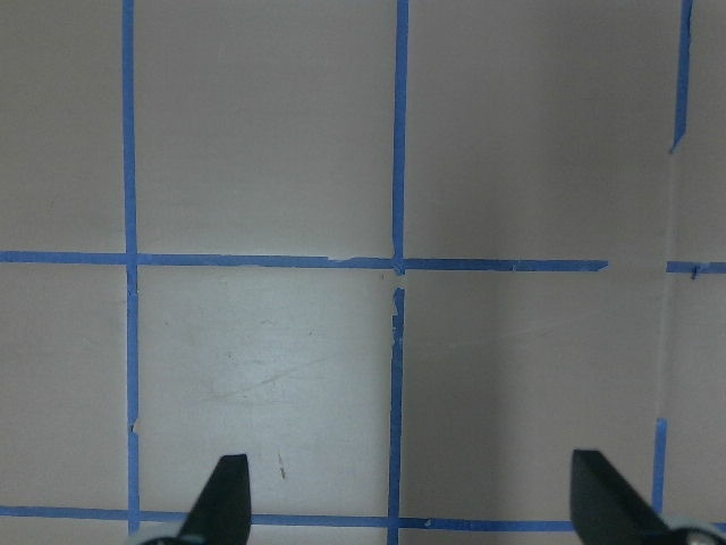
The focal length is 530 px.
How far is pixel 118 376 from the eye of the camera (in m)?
0.480

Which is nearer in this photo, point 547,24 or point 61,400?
point 547,24

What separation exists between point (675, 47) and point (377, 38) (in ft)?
0.841

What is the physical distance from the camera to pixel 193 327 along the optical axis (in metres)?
0.475

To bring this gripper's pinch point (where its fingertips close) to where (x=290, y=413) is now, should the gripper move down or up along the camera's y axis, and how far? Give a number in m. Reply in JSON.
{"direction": "down", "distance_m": 0.069}

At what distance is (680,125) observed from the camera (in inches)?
17.87

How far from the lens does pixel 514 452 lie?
47.8 centimetres

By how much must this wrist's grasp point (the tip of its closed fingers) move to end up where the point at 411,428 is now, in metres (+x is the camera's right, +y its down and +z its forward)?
(0.029, 0.082, 0.318)

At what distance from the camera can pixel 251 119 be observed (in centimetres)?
46.1

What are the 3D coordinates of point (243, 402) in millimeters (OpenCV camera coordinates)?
(-112, 116, 479)

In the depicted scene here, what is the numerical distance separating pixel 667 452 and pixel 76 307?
0.551 meters

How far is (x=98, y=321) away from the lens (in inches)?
18.76

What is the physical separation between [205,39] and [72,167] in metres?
0.164

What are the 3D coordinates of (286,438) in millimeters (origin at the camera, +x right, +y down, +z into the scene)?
(-73, 150, 481)

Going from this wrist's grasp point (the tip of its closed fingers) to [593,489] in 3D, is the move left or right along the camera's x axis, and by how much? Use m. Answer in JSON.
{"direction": "right", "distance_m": 0.044}

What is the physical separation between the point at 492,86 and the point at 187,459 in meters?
0.432

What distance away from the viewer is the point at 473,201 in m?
0.463

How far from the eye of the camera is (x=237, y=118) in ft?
1.514

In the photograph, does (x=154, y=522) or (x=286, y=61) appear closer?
(x=286, y=61)

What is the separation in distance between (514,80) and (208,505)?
0.434 m

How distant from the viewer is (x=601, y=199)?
0.460m

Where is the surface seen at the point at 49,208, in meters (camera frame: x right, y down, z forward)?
(-0.283, -0.059, 0.470)

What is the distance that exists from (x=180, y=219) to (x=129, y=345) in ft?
0.407

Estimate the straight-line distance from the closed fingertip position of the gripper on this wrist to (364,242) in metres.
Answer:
0.319
